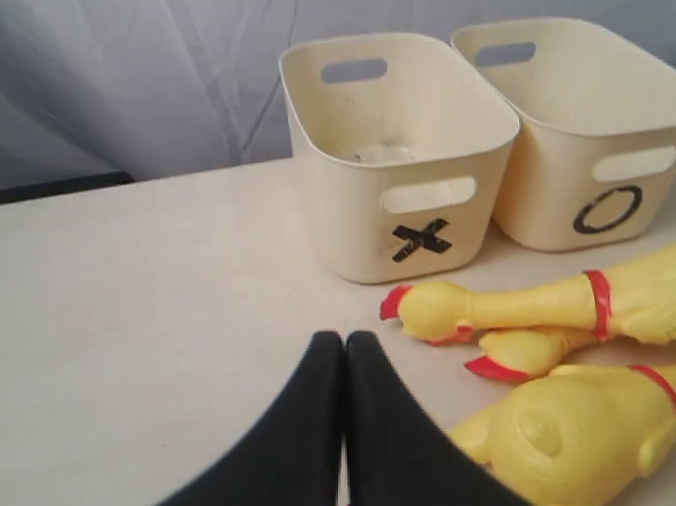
Q: What is the depth value of the point at <600, 393>? [mm]
A: 355
Q: What depth does the camera see the point at <224, 189> at? [mm]
A: 633
Q: How distant is the point at <355, 195> from the point at <600, 393>? [mm]
A: 212
